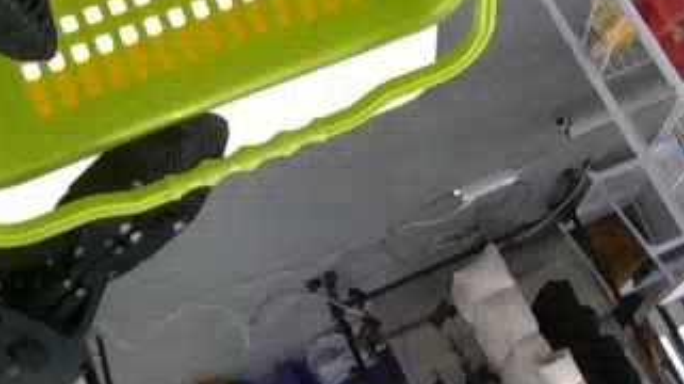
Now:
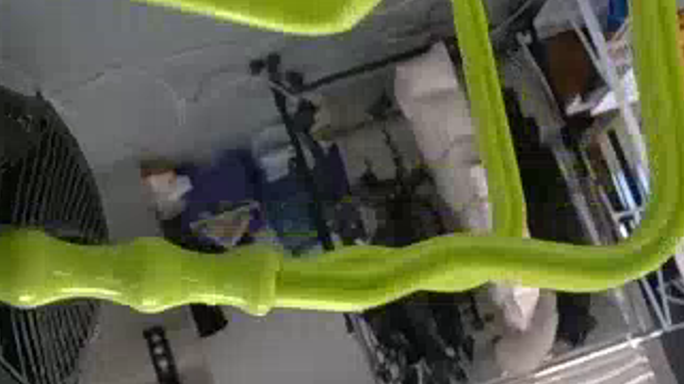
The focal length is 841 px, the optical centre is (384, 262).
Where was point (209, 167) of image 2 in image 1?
[265, 382]
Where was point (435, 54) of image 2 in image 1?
[488, 255]
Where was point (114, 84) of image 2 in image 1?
[178, 317]
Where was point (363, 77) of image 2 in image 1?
[416, 283]
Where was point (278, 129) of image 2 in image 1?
[332, 338]
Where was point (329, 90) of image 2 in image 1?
[385, 300]
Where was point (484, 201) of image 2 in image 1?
out of view
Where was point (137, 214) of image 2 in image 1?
out of view
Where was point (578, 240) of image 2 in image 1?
out of view
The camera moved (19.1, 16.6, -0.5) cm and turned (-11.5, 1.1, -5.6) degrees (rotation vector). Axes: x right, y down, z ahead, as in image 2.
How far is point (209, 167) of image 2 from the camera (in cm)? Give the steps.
Match in image 1: (265, 382)
Lens distortion: small
Without the rotation = (265, 382) rotated by (11.5, -1.1, 5.6) degrees = (246, 200)
Parallax in x = 246 - 209 = 37 px
Pixels from centre = 246 - 384 = -138 px
Depth = (focal length × move right - pixels from centre × move ahead) / parallax = (841 × 19.1 - (-138) × (-0.5)) / 37 = (16063.1 - 69) / 37 = 15994.1 / 37 = 432.3 cm
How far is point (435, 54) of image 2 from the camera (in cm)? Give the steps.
Match in image 1: (488, 255)
Lens distortion: small
Without the rotation = (488, 255) rotated by (11.5, -1.1, 5.6) degrees = (482, 94)
Parallax in x = 482 - 435 = 47 px
Pixels from centre = 482 - 384 = 98 px
Depth = (focal length × move right - pixels from centre × move ahead) / parallax = (841 × 19.1 - 98 × (-0.5)) / 47 = (16063.1 - (-49)) / 47 = 16112.1 / 47 = 342.8 cm
